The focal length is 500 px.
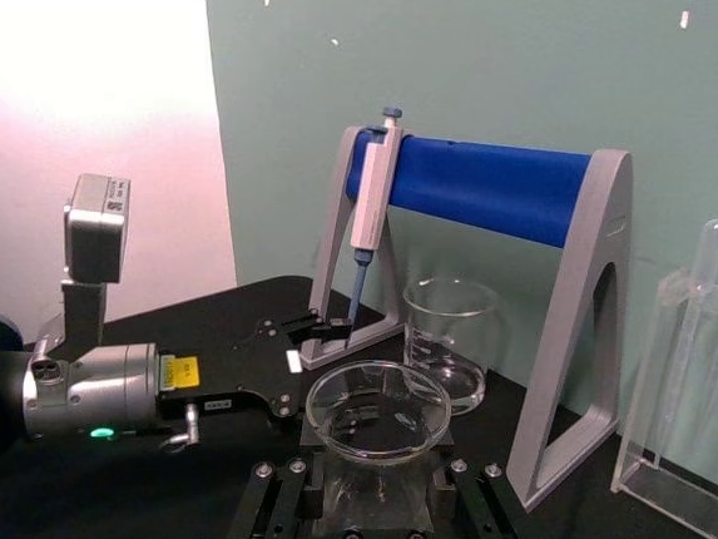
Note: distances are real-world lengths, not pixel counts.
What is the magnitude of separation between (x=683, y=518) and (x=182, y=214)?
0.93 m

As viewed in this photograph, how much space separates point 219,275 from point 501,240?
2.401 feet

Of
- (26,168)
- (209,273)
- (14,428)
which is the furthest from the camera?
(209,273)

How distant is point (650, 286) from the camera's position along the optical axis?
0.42 m

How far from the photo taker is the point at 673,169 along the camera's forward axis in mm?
385

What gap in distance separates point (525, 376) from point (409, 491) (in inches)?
16.97

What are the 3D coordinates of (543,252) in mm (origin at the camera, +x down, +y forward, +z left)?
(-17, 496, -184)

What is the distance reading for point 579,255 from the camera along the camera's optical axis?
34.3 centimetres

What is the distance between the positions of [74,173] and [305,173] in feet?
1.40

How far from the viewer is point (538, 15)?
43.9cm

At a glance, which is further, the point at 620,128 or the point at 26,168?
the point at 26,168

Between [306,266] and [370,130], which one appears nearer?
[370,130]

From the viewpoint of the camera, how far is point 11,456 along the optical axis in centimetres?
44.0

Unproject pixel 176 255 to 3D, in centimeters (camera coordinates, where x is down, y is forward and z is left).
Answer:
(-3.0, 102.3, 38.2)

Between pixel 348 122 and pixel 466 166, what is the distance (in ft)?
0.98

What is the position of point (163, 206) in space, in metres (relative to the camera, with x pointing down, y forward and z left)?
(-0.126, 0.975, 0.389)

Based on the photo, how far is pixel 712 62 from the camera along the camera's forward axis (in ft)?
1.15

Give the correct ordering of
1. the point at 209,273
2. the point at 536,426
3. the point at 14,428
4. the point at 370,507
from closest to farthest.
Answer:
the point at 370,507
the point at 14,428
the point at 536,426
the point at 209,273

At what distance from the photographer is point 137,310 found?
101.0cm

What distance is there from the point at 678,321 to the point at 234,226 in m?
0.87

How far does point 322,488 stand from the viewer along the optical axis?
14.5cm

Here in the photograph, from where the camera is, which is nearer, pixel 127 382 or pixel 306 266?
pixel 127 382

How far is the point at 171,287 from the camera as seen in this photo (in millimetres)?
1037
